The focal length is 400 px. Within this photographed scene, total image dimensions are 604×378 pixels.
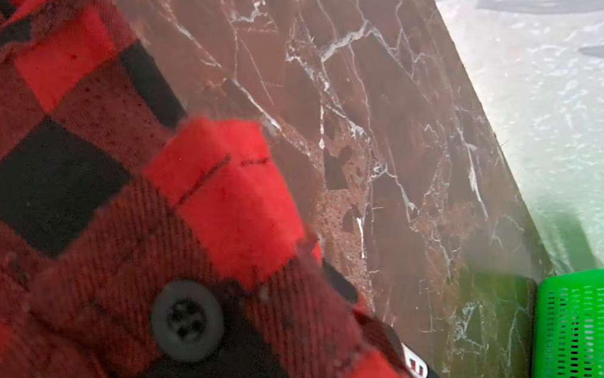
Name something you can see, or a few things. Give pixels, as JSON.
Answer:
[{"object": "black button", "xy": [186, 321]}]

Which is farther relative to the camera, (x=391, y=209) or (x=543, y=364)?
(x=543, y=364)

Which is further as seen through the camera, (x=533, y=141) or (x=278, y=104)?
(x=533, y=141)

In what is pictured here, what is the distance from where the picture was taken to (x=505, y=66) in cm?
56.5

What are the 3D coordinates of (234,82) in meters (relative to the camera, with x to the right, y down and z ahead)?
(-0.038, -0.053, 0.221)

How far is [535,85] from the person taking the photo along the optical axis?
577 mm

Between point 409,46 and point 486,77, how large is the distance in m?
0.202

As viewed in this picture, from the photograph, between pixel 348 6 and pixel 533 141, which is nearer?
pixel 348 6

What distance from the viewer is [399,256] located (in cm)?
34.7

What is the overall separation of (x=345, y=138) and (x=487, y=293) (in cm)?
28.8

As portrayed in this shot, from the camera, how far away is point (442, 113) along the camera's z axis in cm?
45.9

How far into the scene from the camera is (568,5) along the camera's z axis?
508 mm

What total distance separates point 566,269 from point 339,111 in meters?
0.672

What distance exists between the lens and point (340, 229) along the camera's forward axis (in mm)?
284

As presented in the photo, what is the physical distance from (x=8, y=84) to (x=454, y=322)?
0.409 meters

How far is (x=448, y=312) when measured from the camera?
0.407m

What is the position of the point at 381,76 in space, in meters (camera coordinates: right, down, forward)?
(0.057, -0.082, 0.363)

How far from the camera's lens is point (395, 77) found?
0.383m
